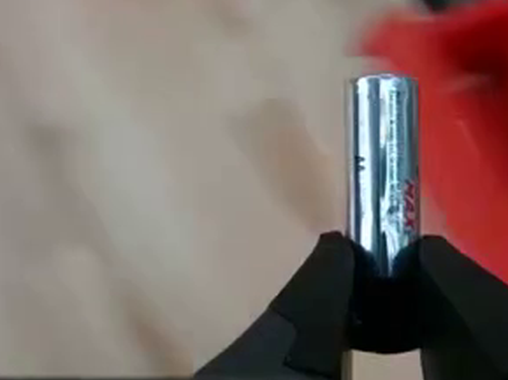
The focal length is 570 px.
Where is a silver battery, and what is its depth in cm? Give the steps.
Pixel: (382, 106)
Edge pixels: (383, 74), (383, 277)
Size in pixels = 277 - 74 = 203 px
Real size ~ 3.7 cm
Depth = focal length * real size / size in pixels = 570 * 3.7 / 203 = 10.4 cm
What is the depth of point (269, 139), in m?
0.318
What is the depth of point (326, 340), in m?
0.066
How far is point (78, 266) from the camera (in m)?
0.281
